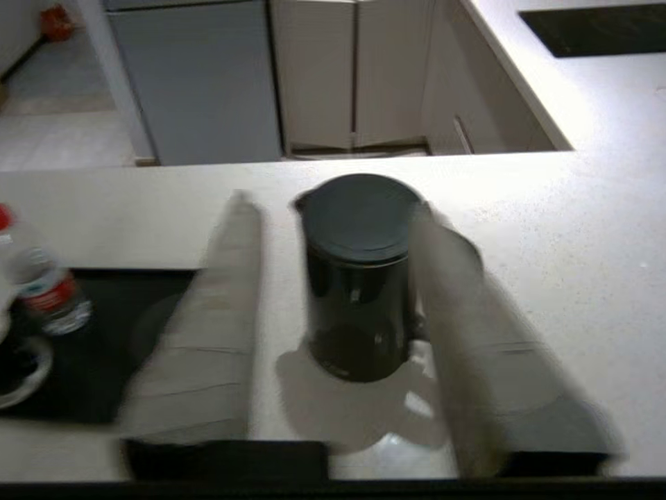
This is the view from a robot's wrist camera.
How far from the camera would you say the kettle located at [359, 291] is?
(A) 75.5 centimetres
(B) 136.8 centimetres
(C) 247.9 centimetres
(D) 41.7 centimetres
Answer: (D)
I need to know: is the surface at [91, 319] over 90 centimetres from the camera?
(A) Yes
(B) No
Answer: (B)
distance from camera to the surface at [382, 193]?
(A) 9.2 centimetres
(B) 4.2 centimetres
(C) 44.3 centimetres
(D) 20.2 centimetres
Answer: (C)
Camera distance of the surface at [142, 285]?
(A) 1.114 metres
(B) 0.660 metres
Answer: (B)
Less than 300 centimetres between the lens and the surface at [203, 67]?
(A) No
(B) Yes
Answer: (B)
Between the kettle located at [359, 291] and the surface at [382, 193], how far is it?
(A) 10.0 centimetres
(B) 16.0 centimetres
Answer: (A)
